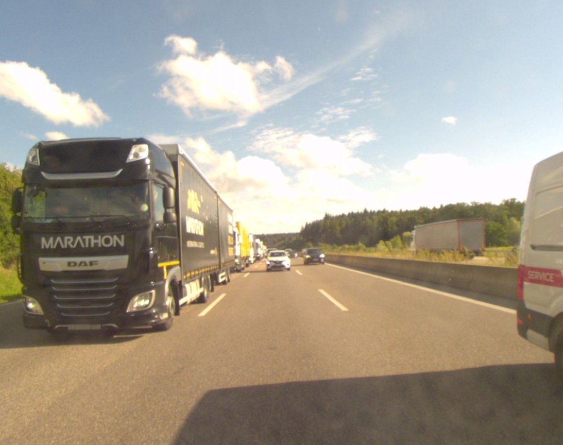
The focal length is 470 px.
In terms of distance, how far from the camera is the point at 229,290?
1958 cm

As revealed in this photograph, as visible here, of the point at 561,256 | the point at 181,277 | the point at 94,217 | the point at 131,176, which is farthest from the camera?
the point at 181,277

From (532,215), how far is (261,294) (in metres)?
13.1

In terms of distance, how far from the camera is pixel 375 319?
423 inches

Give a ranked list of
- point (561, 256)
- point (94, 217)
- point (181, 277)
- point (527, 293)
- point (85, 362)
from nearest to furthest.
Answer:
1. point (561, 256)
2. point (527, 293)
3. point (85, 362)
4. point (94, 217)
5. point (181, 277)

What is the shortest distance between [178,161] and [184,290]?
9.48 feet

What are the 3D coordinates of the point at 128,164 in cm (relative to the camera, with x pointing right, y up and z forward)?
(-271, 100, 830)

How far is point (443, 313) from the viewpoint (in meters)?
11.3

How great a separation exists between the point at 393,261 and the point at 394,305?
1406 cm

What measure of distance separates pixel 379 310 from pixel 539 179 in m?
7.24

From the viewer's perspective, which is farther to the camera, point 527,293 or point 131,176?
point 131,176

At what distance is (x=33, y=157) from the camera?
328 inches

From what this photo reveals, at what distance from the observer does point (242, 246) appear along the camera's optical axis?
1471 inches

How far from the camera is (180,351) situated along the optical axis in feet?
25.6

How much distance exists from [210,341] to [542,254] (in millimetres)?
5777

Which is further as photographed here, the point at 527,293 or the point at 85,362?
the point at 85,362

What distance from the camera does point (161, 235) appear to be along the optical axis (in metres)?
8.76

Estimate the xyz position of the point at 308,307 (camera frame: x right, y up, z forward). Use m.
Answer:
(0.76, -2.43, 13.11)

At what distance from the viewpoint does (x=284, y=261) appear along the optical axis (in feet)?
119

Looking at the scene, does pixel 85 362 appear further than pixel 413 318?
No

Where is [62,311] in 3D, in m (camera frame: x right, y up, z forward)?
(-3.80, -1.55, 7.94)

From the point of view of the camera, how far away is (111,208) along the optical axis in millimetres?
10101

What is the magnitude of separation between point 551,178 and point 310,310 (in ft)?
26.8
